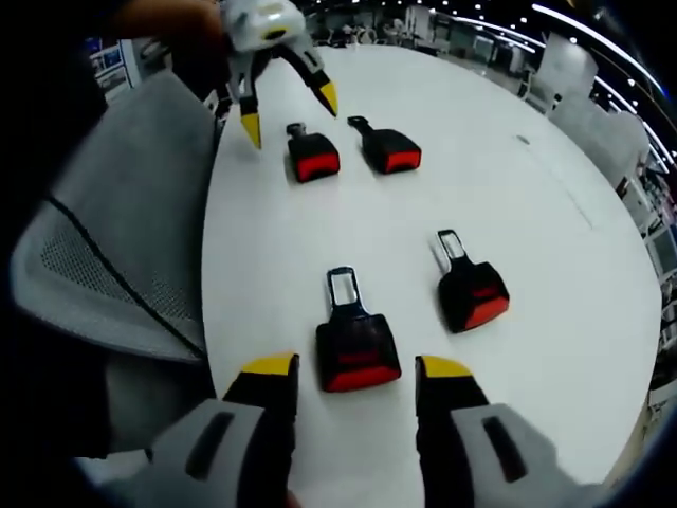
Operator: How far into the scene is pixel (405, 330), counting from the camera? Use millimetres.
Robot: The camera is 155 millimetres from pixel (405, 330).
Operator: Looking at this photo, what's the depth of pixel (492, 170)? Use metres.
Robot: 0.254 metres from the camera.
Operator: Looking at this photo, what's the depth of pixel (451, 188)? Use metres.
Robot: 0.229 metres or so.
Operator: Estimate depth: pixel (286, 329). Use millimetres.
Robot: Around 155 millimetres.
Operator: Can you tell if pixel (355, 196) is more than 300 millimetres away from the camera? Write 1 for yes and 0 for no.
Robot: 0
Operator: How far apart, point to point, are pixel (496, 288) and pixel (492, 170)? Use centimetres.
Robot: approx 21.4 centimetres
